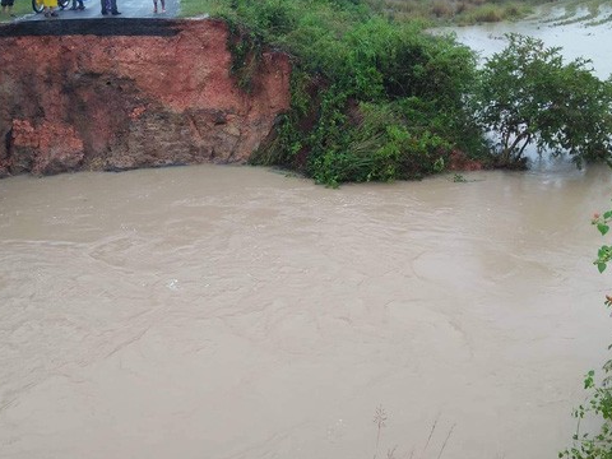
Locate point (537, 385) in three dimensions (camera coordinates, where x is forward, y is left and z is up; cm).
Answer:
(589, -185, -125)

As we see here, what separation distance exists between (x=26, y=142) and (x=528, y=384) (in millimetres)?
8442

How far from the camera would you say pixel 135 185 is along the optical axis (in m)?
10.8

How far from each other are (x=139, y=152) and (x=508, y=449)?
7978 mm

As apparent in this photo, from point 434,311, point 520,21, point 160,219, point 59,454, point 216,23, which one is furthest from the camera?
point 520,21

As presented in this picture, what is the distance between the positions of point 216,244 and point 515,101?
5.43m

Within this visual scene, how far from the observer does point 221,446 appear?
17.0 feet

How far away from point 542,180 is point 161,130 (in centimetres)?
595

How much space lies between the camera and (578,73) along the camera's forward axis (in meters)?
11.0

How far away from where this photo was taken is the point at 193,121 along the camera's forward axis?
11607mm

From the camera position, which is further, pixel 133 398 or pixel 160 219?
pixel 160 219

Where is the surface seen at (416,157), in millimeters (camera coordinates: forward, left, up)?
(11017, -1651, 1080)

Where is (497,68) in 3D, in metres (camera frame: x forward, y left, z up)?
(11.37, -2.95, 2.48)

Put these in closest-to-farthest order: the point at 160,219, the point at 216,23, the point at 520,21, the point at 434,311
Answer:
the point at 434,311
the point at 160,219
the point at 216,23
the point at 520,21

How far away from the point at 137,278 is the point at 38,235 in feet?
6.60

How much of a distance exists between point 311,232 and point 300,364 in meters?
3.11

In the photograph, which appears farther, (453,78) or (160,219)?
(453,78)

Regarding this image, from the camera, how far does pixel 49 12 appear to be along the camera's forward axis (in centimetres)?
1131

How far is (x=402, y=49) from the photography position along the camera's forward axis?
11663 mm

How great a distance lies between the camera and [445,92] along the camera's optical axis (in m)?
11.7

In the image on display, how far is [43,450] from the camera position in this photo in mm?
5165

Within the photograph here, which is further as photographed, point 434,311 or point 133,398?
point 434,311

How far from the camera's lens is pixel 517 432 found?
5.33m
